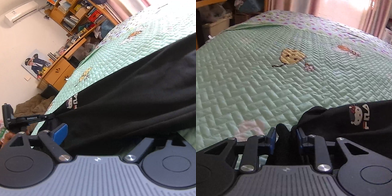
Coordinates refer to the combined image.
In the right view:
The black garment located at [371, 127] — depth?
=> About 20.3 centimetres from the camera.
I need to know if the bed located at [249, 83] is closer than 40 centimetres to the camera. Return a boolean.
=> true
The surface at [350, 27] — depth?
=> Close to 111.0 centimetres.
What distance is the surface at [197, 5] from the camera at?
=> That's 66.9 centimetres.
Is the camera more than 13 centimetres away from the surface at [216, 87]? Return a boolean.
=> true
